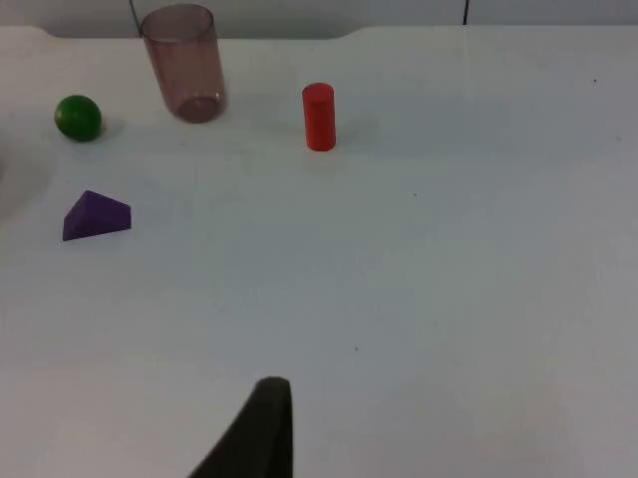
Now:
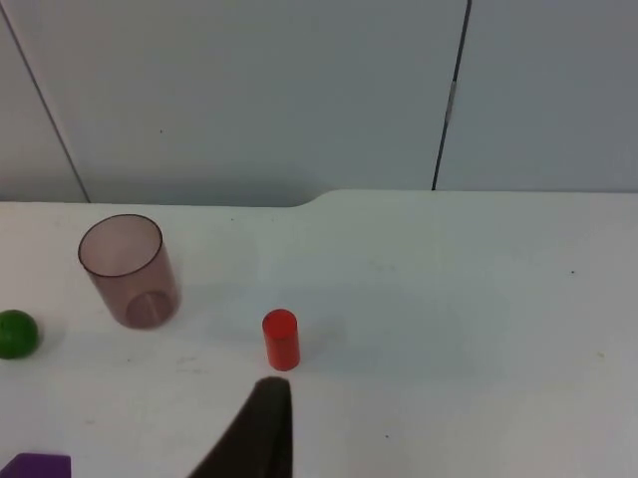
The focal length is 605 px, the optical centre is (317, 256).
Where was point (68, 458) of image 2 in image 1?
[128, 207]
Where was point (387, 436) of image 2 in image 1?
[414, 195]
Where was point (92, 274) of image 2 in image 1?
[151, 45]
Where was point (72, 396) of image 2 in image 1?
[131, 168]
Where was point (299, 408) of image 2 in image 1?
[334, 177]
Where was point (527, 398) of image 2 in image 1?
[548, 169]
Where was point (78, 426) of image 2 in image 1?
[136, 187]
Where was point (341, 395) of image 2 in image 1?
[373, 169]
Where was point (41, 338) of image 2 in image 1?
[103, 127]
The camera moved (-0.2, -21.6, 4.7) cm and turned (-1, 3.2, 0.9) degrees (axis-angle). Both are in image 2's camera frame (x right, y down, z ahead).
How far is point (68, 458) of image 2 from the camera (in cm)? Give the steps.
Match in image 1: (128, 207)
Lens distortion: small
Corrected for the turn = (128, 207) rotated by (1, -3.2, -0.9) degrees = (89, 199)
Parallax in y = 199 - 458 = -259 px
Pixels from centre = 199 - 256 = -57 px
Depth = (focal length * move down - pixels from centre * move ahead) / parallax = (605 * (-21.6) - (-57) * 4.7) / (-259) = (-13068 - (-267.9)) / (-259) = -12800.1 / (-259) = 49.4 cm
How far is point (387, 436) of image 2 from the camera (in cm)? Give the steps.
Match in image 1: (414, 195)
Lens distortion: small
Corrected for the turn = (414, 195) rotated by (1, -3.2, -0.9) degrees = (379, 184)
Parallax in y = 184 - 436 = -252 px
Pixels from centre = 184 - 256 = -72 px
Depth = (focal length * move down - pixels from centre * move ahead) / parallax = (605 * (-21.6) - (-72) * 4.7) / (-252) = (-13068 - (-338.4)) / (-252) = -12729.6 / (-252) = 50.5 cm
